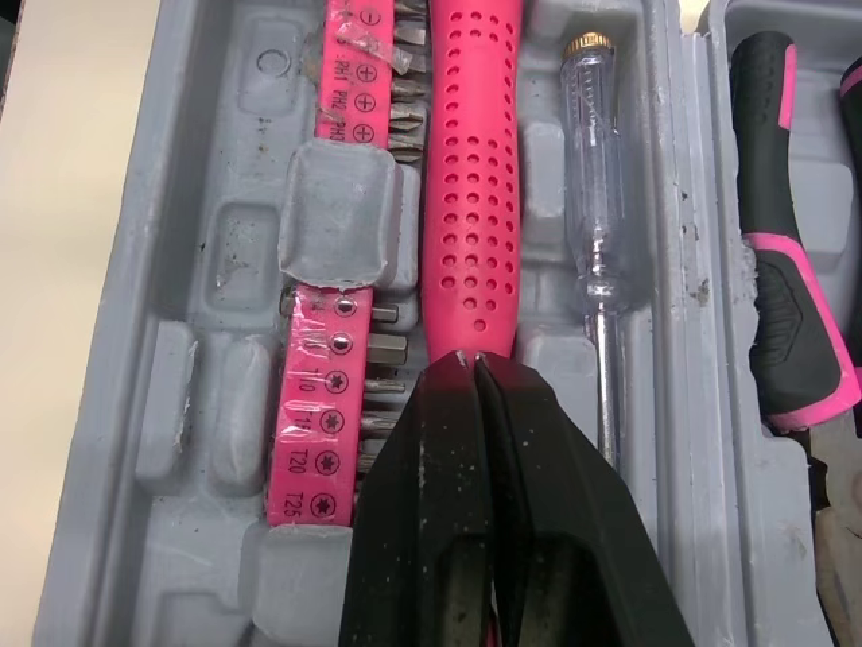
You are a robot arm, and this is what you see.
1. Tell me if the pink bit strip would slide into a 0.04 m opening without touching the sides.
yes
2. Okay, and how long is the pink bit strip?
0.045 m
